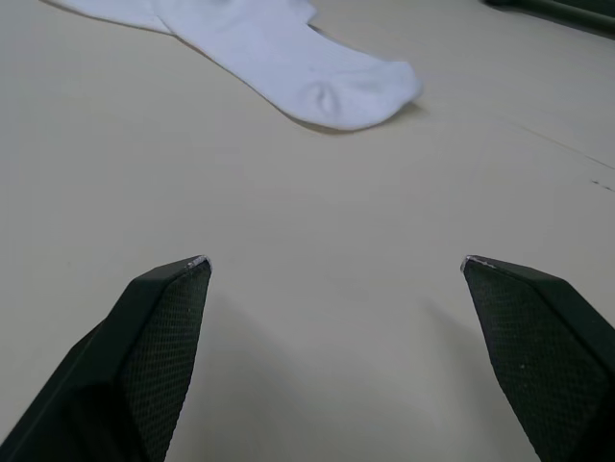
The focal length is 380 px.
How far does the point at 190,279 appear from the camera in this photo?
0.284ft

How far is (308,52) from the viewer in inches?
9.63

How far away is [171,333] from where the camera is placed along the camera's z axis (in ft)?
0.240

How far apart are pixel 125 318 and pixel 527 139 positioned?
9.06 inches

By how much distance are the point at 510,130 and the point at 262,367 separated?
200 mm

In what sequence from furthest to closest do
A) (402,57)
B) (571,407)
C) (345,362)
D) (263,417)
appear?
(402,57)
(345,362)
(263,417)
(571,407)

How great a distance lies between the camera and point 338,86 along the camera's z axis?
0.223 meters

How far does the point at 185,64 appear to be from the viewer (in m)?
0.224

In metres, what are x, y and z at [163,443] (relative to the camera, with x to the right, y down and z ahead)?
(-0.027, 0.040, 0.069)

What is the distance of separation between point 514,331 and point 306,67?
0.663ft

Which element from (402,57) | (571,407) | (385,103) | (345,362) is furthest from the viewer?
(402,57)

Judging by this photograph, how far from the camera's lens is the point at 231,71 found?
22.5 cm

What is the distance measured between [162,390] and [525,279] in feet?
0.243

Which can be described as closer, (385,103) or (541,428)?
(541,428)

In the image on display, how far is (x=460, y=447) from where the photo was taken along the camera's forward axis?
85mm

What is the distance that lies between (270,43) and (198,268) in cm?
20.4

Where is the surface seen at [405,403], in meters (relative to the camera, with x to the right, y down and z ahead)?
(0.026, 0.046, 0.098)

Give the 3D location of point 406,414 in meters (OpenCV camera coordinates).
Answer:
(0.026, 0.048, 0.096)

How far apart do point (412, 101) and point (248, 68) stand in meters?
0.102

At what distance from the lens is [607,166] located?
20.9 centimetres

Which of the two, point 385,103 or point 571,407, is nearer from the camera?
point 571,407

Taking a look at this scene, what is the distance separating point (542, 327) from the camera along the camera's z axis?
0.228 feet

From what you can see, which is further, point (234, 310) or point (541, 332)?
point (234, 310)
